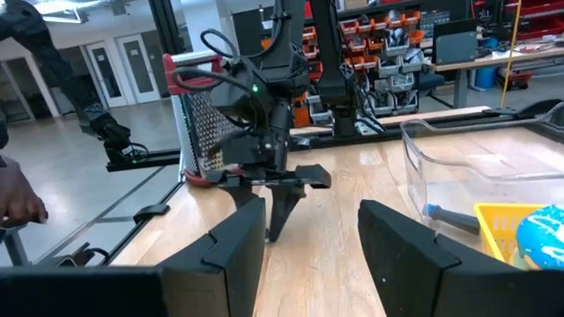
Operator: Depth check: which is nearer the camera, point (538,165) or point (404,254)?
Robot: point (404,254)
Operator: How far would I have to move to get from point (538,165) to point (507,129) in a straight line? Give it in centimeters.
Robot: 17.9 cm
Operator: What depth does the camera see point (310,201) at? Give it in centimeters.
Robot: 46.7 cm
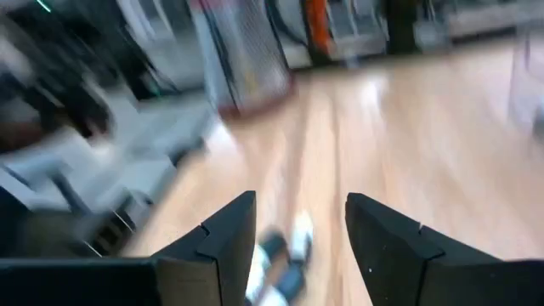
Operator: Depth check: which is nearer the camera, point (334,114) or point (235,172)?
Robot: point (235,172)
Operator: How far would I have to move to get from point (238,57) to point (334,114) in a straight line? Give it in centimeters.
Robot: 18.5 cm
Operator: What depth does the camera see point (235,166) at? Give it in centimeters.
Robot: 39.8 cm
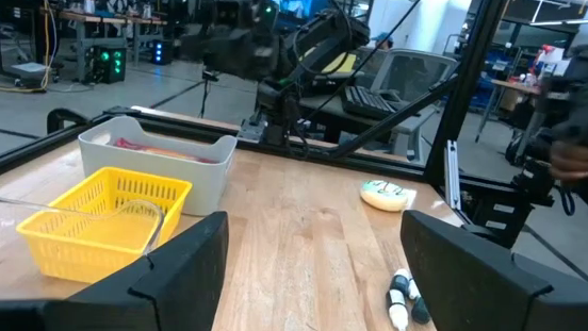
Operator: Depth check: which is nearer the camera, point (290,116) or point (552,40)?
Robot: point (290,116)
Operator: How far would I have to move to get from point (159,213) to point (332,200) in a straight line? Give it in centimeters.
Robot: 28.9 cm
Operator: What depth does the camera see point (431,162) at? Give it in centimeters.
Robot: 76.0 cm
